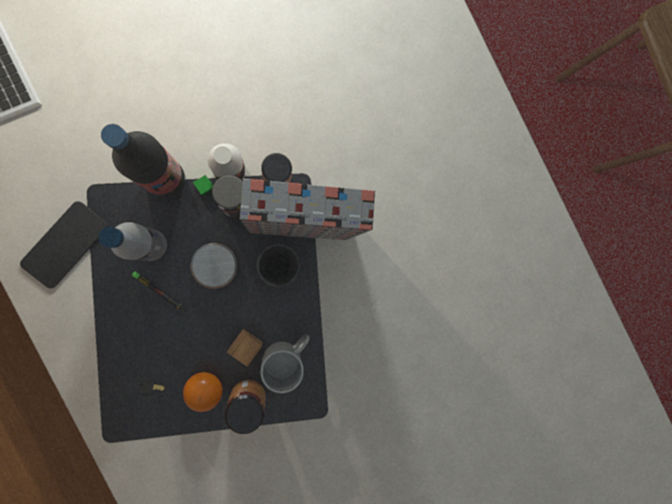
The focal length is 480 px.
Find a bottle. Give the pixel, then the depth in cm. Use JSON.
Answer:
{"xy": [226, 161], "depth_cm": 80.9}

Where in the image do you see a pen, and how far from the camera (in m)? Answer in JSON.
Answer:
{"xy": [158, 291], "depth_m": 0.912}

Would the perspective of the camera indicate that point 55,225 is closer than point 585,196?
Yes

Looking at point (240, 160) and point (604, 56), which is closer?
point (240, 160)

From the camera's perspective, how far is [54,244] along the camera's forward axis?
2.928ft

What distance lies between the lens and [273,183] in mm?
690

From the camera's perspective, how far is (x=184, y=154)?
936 mm

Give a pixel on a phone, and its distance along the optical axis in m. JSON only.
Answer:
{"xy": [63, 244], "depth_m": 0.894}

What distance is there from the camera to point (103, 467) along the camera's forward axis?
898 mm

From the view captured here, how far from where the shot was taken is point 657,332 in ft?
6.214

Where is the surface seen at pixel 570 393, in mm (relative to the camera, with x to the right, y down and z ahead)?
(494, 298, 1018)

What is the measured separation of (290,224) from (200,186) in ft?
0.932

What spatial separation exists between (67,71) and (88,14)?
118mm

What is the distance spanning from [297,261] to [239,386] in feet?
0.848

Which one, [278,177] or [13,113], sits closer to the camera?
[278,177]

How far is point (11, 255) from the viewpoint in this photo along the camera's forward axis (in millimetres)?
891

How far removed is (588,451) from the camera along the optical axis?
101.8 cm

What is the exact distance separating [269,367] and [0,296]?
74.7 cm

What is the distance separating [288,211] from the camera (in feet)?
2.268

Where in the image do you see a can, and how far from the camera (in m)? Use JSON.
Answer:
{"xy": [245, 407], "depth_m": 0.815}

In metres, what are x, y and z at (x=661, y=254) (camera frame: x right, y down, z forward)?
(1.283, 0.012, 1.907)
